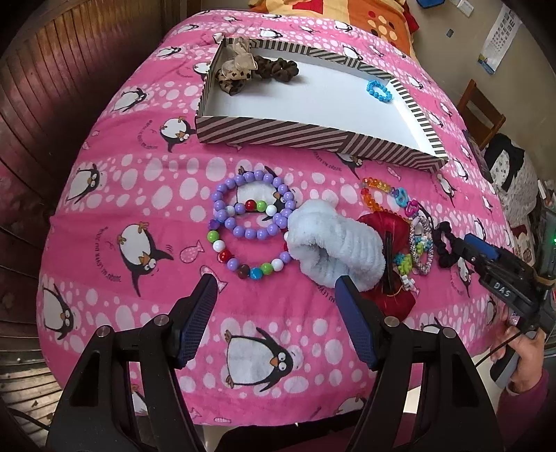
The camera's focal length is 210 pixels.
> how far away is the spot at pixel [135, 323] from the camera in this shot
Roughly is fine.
13 cm
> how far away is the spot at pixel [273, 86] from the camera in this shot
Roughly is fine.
25 cm
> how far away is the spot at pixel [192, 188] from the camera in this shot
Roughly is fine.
18 cm
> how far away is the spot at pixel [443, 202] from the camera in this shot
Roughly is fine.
24 cm
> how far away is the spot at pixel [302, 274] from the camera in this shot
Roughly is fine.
17 cm
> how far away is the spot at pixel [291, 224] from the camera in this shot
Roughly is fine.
16 cm
